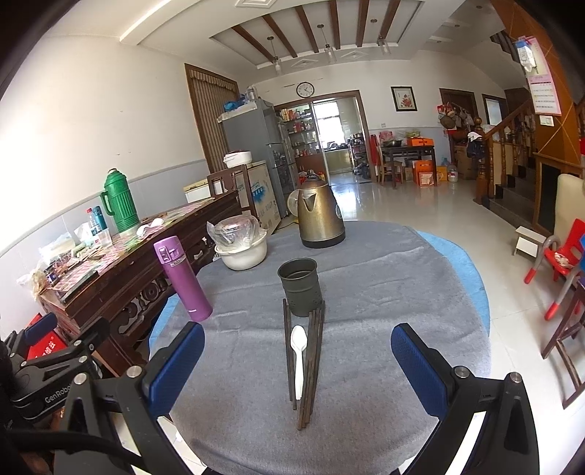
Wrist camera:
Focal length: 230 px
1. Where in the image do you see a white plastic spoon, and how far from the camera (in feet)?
(298, 356), 1.2ft
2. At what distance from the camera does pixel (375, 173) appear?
14.2ft.
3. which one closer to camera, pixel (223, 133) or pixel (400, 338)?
Pixel (400, 338).
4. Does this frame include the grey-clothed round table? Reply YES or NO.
YES.
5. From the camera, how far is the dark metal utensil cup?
1.4ft.
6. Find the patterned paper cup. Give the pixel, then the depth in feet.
Patterned paper cup not found.
